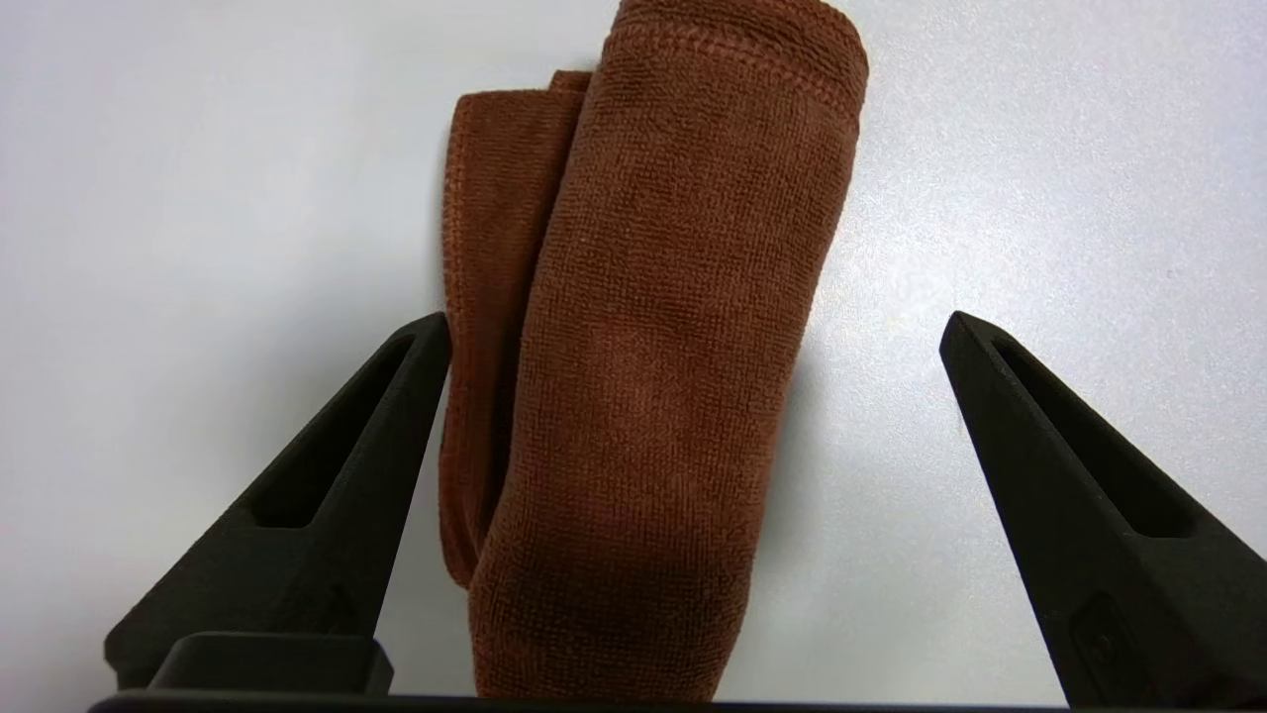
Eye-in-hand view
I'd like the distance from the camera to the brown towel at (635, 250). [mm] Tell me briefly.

Seen from the camera, the brown towel at (635, 250) lies at a depth of 128 millimetres.

